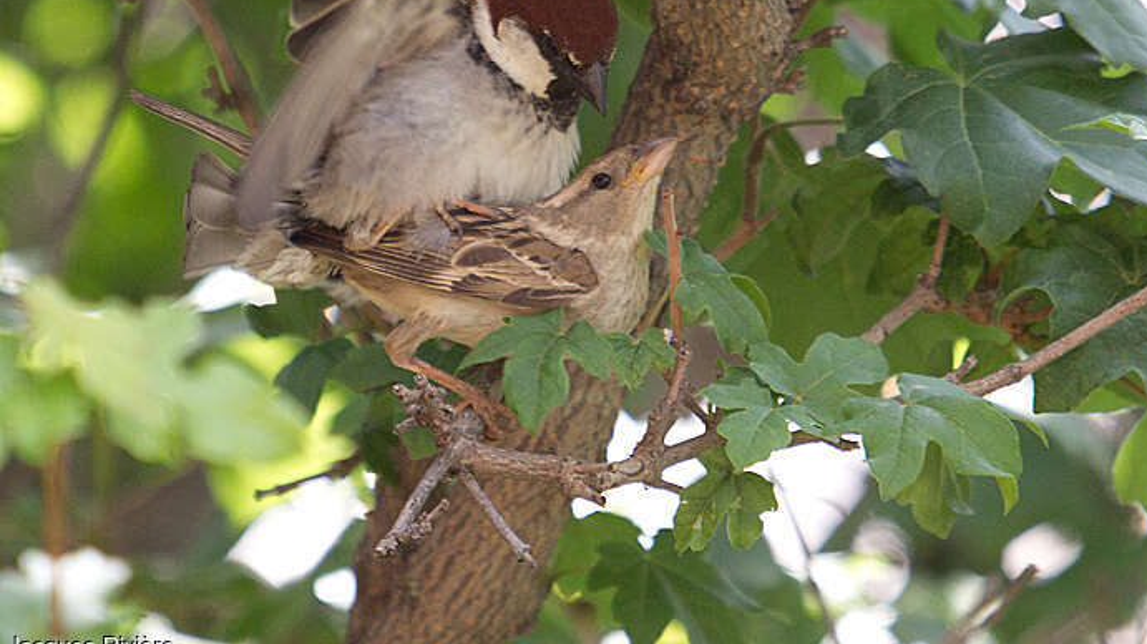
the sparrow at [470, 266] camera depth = 22.6 inches
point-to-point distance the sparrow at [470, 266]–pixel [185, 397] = 7.4 inches
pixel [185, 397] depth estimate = 15.3 inches
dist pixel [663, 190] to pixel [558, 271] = 1.2 inches
